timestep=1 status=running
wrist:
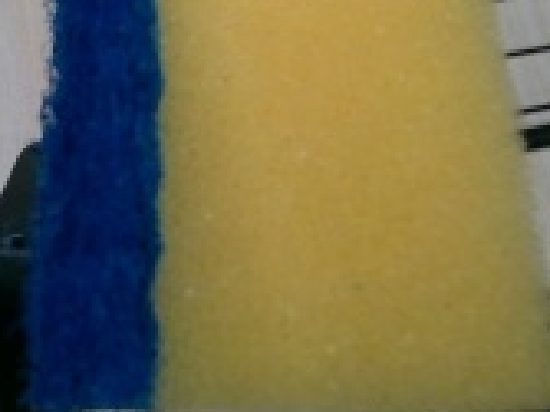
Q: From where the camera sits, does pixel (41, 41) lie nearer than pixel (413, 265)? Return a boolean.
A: false
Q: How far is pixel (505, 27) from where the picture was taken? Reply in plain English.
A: Maybe 265 mm.
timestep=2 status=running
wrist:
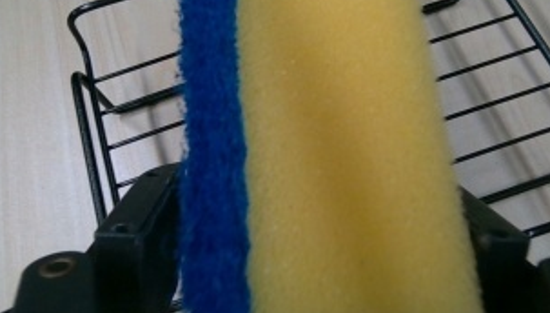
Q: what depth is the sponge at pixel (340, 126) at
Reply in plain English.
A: It's 52 mm away.
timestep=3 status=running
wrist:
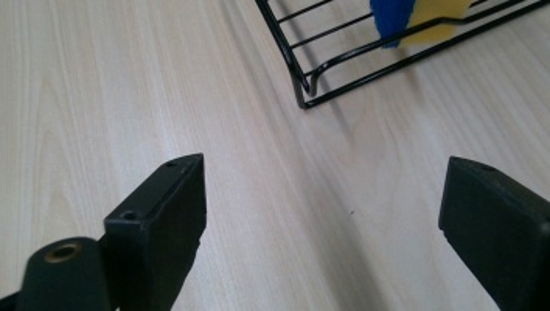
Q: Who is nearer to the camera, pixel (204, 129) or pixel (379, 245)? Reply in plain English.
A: Pixel (379, 245) is nearer the lens.
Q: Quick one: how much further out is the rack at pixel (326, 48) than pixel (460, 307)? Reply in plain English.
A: 55 mm, approximately.
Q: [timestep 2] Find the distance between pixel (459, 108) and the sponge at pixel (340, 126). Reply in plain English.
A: Somewhere around 176 mm.
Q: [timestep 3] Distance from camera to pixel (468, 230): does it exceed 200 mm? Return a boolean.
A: false
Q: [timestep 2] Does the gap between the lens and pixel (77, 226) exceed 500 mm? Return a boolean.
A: false
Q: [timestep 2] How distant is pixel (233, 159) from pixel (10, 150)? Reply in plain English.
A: That's roughly 212 mm.
